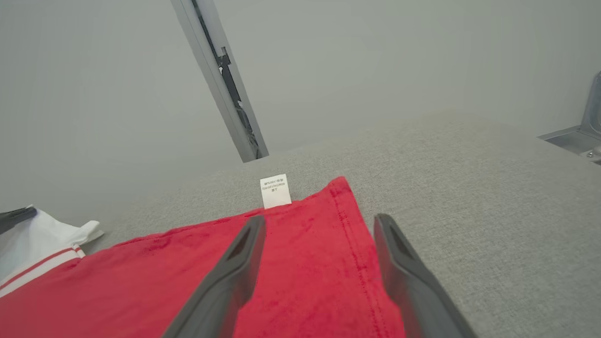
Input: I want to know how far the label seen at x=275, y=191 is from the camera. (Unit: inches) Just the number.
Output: 9.7
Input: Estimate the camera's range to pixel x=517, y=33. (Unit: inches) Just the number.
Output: 24.3
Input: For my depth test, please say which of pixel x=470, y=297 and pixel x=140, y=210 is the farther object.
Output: pixel x=140, y=210
